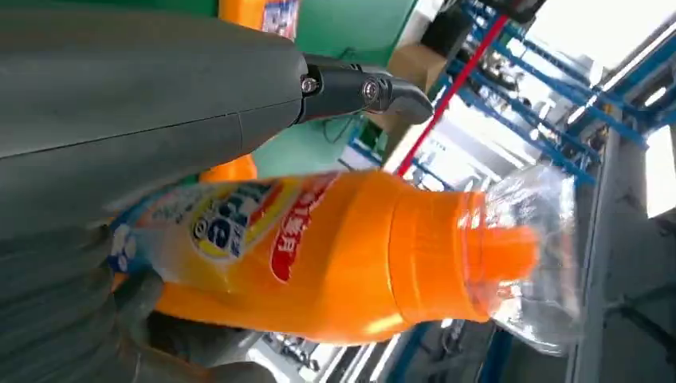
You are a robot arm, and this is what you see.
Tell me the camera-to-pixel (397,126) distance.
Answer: 98.4 cm.
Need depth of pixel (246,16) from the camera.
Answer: 30.2 cm.
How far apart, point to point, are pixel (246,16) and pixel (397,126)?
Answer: 72.4 cm.
